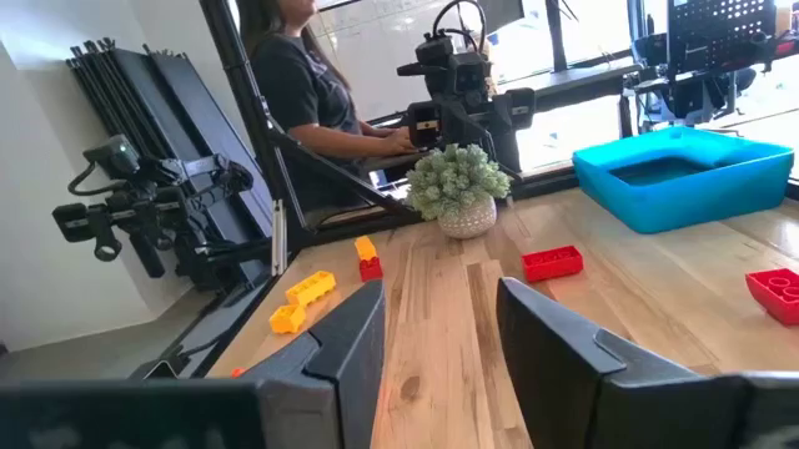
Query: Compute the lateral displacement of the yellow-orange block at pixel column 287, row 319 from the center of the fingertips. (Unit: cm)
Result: 15.6 cm left
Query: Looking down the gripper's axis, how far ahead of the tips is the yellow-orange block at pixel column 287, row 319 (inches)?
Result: 12.9 in
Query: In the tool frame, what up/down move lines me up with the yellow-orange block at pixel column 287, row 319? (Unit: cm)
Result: 22.6 cm down
